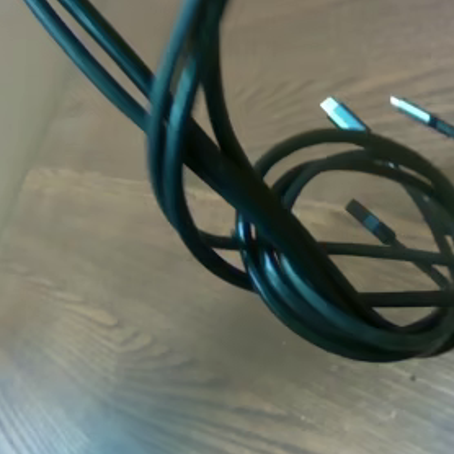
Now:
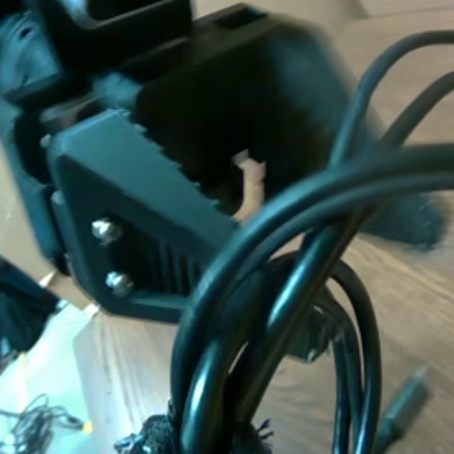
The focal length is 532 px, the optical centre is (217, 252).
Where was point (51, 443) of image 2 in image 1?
out of view
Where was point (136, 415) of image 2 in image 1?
[16, 440]
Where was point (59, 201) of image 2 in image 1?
moved
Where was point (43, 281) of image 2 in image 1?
out of view
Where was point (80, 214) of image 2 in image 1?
moved
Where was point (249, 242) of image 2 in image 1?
moved
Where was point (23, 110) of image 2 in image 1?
moved
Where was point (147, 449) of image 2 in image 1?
on the gripper
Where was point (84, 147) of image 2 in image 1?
out of view
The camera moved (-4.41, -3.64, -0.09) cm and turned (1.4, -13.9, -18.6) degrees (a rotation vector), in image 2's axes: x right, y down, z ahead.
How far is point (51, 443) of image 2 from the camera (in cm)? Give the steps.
Match in image 1: out of view, so can't triangulate
Depth by eye ≈ 244.4 cm
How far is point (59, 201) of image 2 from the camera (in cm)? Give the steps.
Match in image 1: it moved, so can't triangulate
Depth by eye ≈ 14.6 cm
